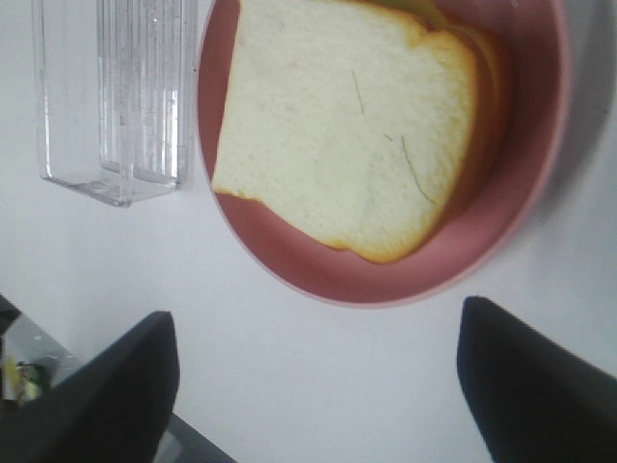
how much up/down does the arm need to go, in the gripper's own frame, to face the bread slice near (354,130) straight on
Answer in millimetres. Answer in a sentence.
To bring the jaws onto the bread slice near (354,130) vertically in the wrist view, the gripper should travel 34 millimetres up.
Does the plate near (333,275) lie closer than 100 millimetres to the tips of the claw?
No
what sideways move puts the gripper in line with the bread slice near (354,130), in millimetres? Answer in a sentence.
Lining my fingers up with the bread slice near (354,130) takes a sideways move of 20 millimetres to the right.
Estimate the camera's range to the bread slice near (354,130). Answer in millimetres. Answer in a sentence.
From where the picture was taken, the bread slice near (354,130) is about 196 millimetres away.
